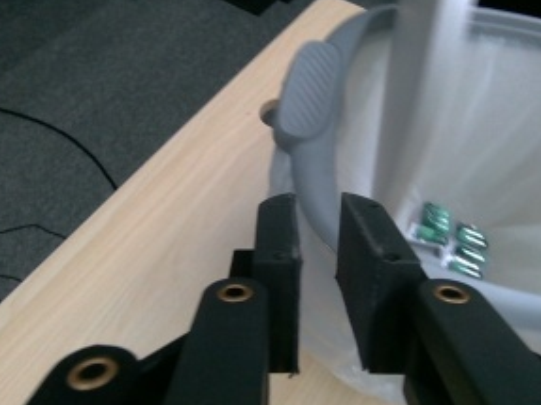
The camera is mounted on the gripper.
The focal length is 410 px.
[INFO] distance point (14, 16) to point (12, 106) (centimeters): 49.5
[INFO] front-most of point (521, 29), point (98, 32): point (521, 29)
[INFO] nearer of point (42, 259) and point (97, 253): point (97, 253)
[INFO] point (344, 140) z distance from camera (centimeters): 20.0
[INFO] point (12, 106) z-depth (centimeters): 140.9
[INFO] depth of point (14, 16) (centimeters): 163.9
